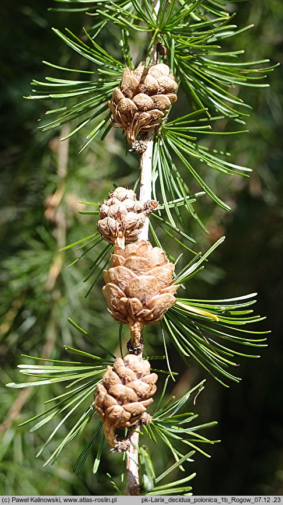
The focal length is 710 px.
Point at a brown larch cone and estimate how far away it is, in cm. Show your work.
Position in the image: (138, 287)
Edges: (136, 352), (141, 240)
Apparent size = sqrt((141 - 136)**2 + (352 - 240)**2) = 112 px
True size ~ 2.9 cm
Distance from the camera = focal length * true size / apparent size = 710 * 2.9 / 112 = 18.4 cm
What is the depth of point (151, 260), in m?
0.19
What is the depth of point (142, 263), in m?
0.18
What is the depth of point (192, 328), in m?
0.21
